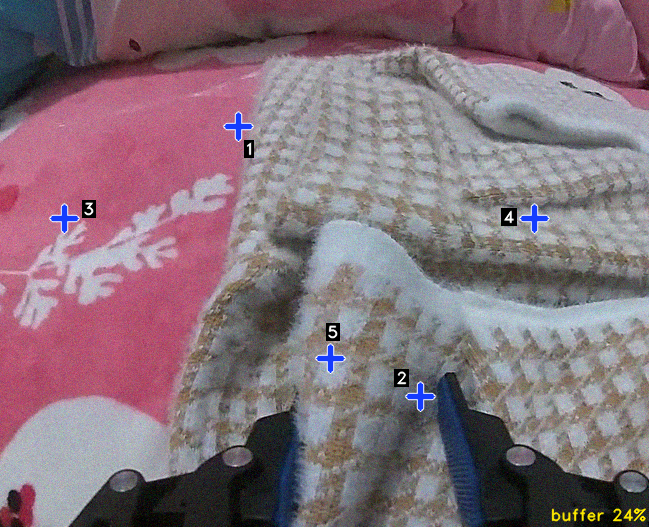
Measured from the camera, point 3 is 21 centimetres away.
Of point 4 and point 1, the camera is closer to point 4.
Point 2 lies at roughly 11 centimetres from the camera.
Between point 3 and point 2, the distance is 24 centimetres.
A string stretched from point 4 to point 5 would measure 10 centimetres.
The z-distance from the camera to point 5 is 11 centimetres.
